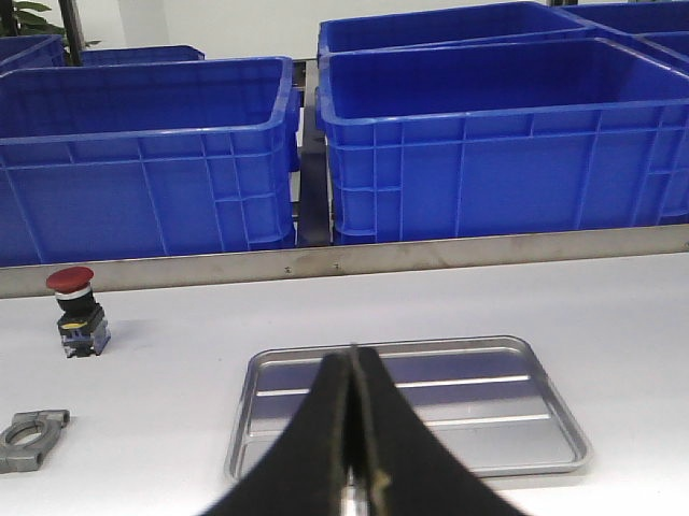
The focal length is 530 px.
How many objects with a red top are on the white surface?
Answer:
Just one.
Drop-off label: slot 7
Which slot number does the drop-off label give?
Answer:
Slot 7.
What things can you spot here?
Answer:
Blue bins, a shallow metal tray, a small black item with a red top, a grey metal part with a round hole, and a dark gripper.
Based on this photo, what's the distance between the tray at (537, 402) and the spot at (515, 435)? Answer in a sentence.
Answer:
That's roughly 4.1 cm.
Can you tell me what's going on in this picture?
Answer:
A dark gripper reaches over a white work surface with a shallow metal tray on it, in front of a row of blue plastic bins.
